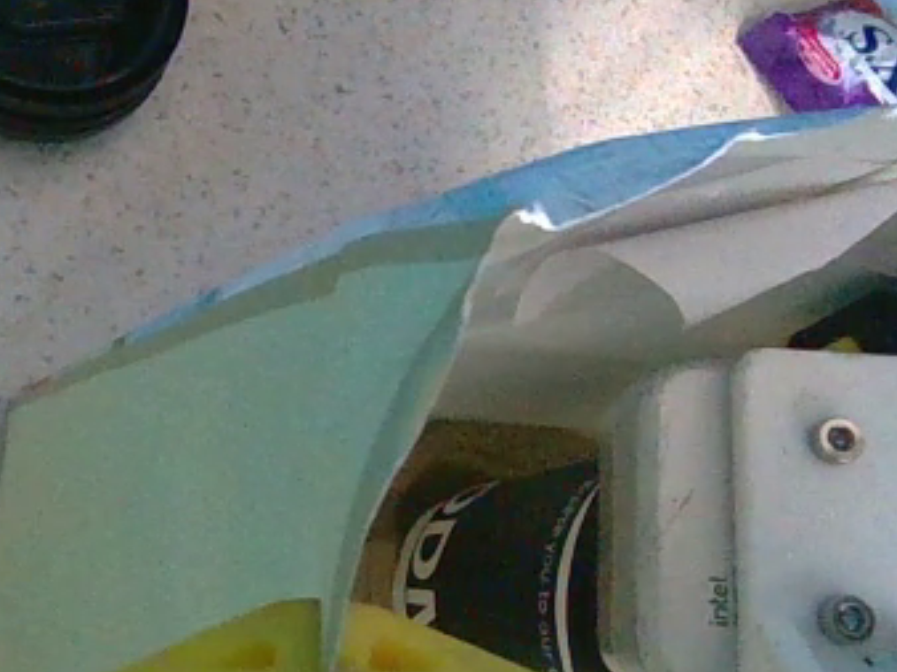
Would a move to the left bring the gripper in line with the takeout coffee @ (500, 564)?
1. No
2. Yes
1.
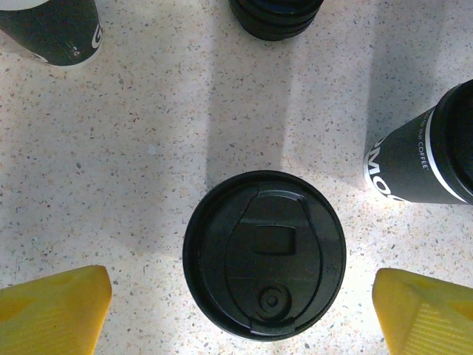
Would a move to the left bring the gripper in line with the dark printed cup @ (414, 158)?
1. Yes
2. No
2.
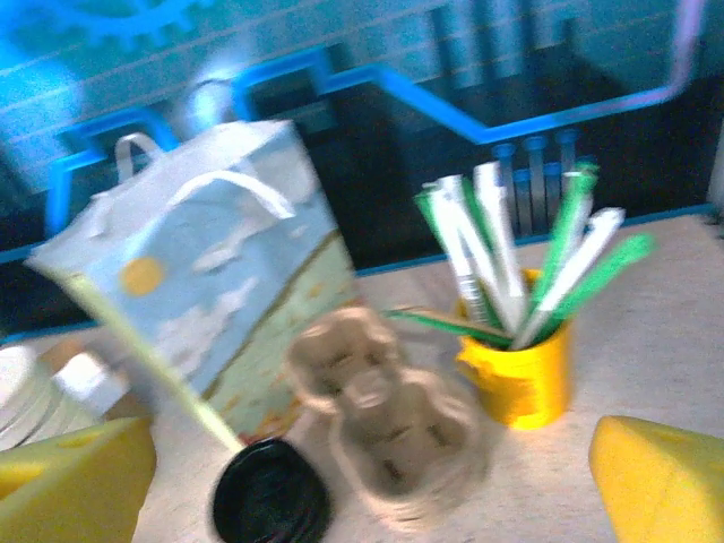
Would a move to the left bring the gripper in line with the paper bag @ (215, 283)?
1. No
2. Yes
2.
